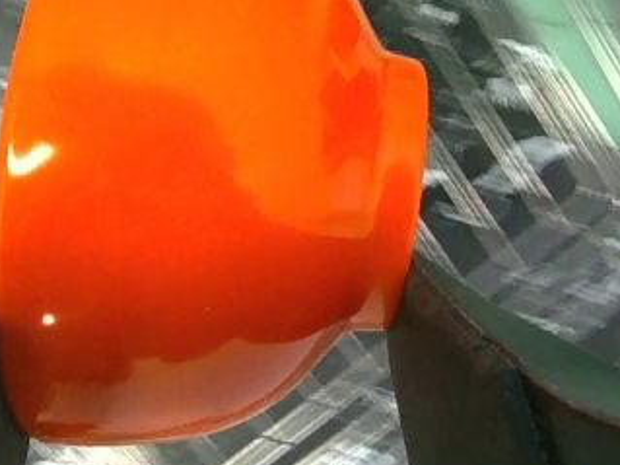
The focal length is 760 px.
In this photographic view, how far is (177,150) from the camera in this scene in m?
0.101

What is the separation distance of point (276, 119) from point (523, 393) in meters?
0.048

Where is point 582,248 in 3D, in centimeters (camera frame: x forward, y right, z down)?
(44.1, 14.9, 0.7)

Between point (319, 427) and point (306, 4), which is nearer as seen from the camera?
point (306, 4)

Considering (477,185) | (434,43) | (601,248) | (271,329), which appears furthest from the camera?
(601,248)

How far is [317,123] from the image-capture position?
0.363ft

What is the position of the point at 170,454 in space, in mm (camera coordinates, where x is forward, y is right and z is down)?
(413, -76, 118)

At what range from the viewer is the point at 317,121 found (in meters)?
0.111

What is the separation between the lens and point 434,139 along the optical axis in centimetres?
40.1

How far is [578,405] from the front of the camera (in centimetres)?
7.7

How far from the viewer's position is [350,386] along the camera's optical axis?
0.430 metres

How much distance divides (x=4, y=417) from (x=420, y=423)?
6.3cm

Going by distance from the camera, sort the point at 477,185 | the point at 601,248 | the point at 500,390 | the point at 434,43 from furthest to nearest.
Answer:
the point at 601,248
the point at 477,185
the point at 434,43
the point at 500,390

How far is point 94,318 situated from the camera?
0.336ft

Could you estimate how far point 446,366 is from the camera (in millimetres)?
110

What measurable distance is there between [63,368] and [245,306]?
2.7 centimetres

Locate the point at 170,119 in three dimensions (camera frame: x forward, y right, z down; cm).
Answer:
(10.1, -1.9, -1.5)

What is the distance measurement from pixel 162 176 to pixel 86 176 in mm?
10

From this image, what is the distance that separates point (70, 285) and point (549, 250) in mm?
373

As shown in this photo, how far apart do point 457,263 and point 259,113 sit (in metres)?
0.332

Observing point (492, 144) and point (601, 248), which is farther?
point (601, 248)

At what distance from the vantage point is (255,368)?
0.381 ft

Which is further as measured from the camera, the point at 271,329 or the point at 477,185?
the point at 477,185
